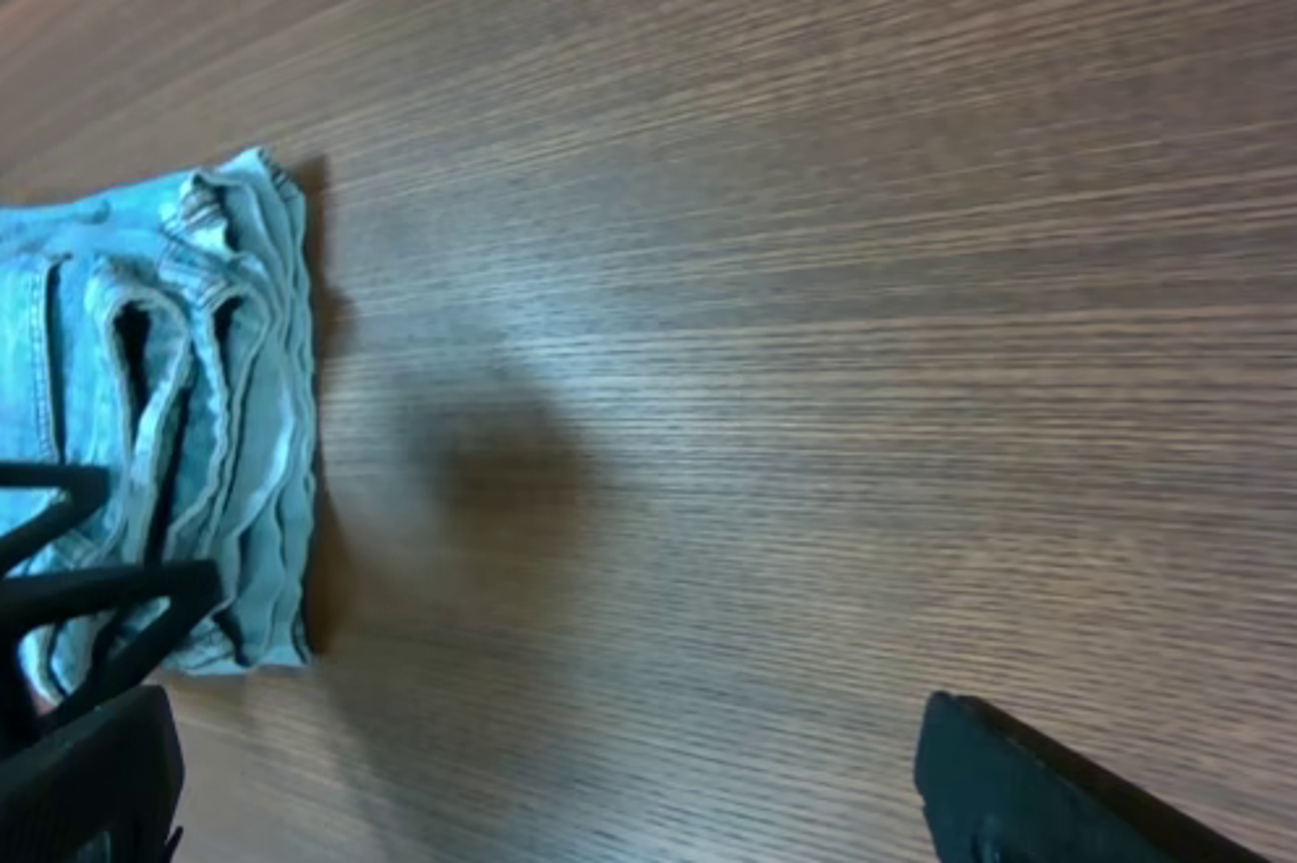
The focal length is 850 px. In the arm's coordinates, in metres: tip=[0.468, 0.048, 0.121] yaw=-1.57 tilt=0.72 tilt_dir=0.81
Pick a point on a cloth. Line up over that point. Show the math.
Cloth: pixel (118, 302)
Where the gripper would land: (861, 588)
Error right in the image: about -0.246 m
Error up in the image: about 0.085 m
Image right, in the arm's axes = (cos(yaw), sin(yaw)) = (cos(-1.57), sin(-1.57)) = (0.001, -1.000)
Image up, in the arm's axes = (-sin(yaw), cos(yaw)) = (1.000, 0.001)
Move = error right * image right + error up * image up = -0.246 * (0.001, -1.000) + 0.085 * (1.000, 0.001) = (0.085, 0.246) m
New position = tip + move = (0.468, 0.048) + (0.085, 0.246) = (0.553, 0.294) m
Distance to move = sqrt(0.085^2 + 0.246^2) = 0.260 m
Already lined up (within 0.02 m)? 0.260 >= 0.02, so no
